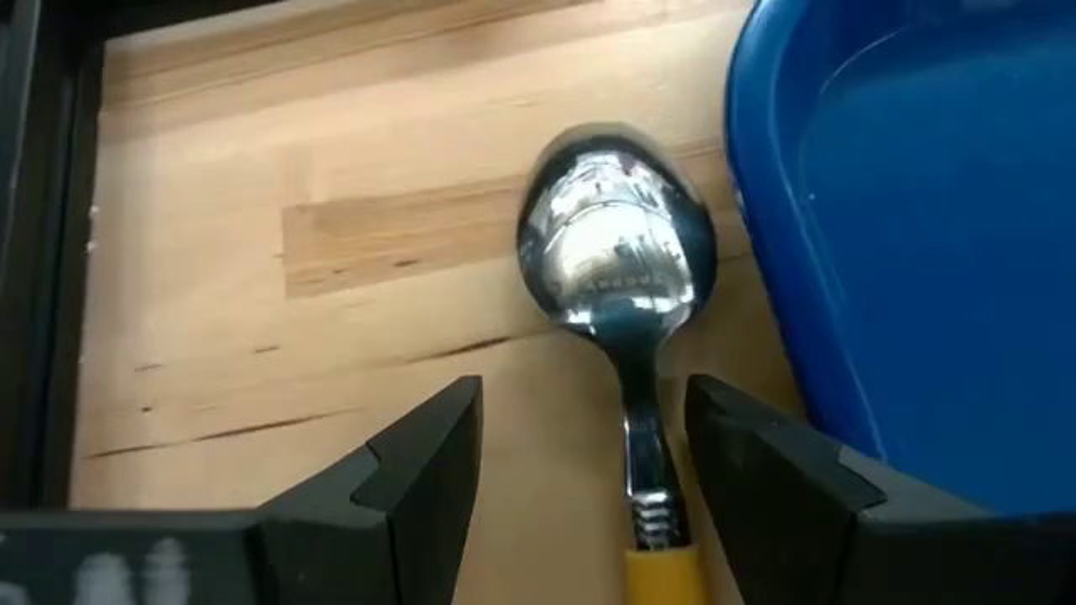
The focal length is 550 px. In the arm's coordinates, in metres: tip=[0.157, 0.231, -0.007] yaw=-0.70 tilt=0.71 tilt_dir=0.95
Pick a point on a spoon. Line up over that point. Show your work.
Spoon: at (621, 268)
Where the gripper would land: (591, 409)
Gap right in the image ≈ 0.005 m
Gap up in the image ≈ 0.022 m
Image right, in the arm's axes = (cos(yaw), sin(yaw)) = (cos(-0.70), sin(-0.70)) = (0.765, -0.644)
Image up, in the arm's axes = (-sin(yaw), cos(yaw)) = (0.644, 0.765)
Move = gap right × image right + gap up × image up = 0.005 × (0.765, -0.644) + 0.022 × (0.644, 0.765) = (0.018, 0.014) m
Target = tip + move = (0.157, 0.231) + (0.018, 0.014) = (0.175, 0.245) m
Distance to move = √(0.018² + 0.014²) = 0.023 m
Lined up already (within 0.02 m)? 0.023 ≥ 0.02, so no
